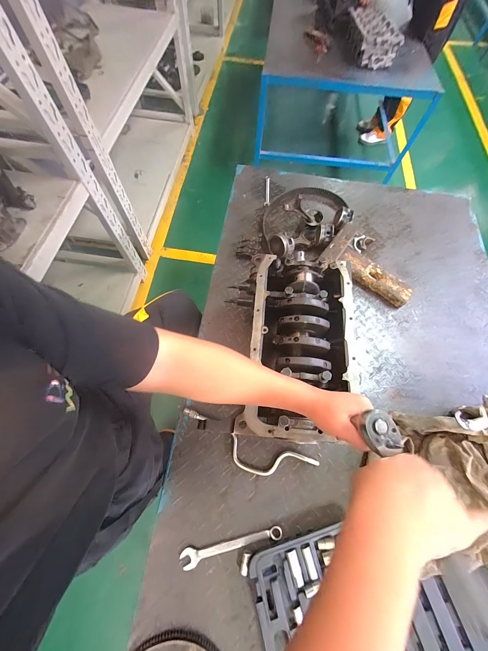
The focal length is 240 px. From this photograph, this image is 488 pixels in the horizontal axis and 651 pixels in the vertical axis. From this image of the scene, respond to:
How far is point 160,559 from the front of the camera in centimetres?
57.1

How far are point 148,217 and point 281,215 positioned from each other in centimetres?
113.9

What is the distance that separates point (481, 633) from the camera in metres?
0.52

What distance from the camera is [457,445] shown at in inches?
23.77

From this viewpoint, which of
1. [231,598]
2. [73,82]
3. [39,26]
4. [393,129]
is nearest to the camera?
[231,598]

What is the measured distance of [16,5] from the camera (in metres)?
0.78

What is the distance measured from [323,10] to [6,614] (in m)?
2.65

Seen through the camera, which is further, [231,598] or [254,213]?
[254,213]

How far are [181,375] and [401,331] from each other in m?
0.80

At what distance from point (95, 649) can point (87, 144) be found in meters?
2.00

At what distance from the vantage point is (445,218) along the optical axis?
1.01 meters

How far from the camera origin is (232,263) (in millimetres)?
925

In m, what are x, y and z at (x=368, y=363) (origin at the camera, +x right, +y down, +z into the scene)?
(0.408, 0.122, 0.787)

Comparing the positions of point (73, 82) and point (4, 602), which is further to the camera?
point (73, 82)

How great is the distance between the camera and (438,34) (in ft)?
5.11

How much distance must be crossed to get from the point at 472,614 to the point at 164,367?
0.89 m

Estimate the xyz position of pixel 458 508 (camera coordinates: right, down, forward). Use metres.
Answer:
(0.201, 0.171, 0.223)

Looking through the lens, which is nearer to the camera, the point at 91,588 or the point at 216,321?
the point at 216,321

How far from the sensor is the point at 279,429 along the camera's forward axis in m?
0.45

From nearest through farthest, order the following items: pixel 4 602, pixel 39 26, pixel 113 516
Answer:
1. pixel 4 602
2. pixel 113 516
3. pixel 39 26

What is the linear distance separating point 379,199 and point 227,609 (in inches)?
57.36

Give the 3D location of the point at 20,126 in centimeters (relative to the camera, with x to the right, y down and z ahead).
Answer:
(-93.0, -83.0, 103.5)

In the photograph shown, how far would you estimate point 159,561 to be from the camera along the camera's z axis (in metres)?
0.57
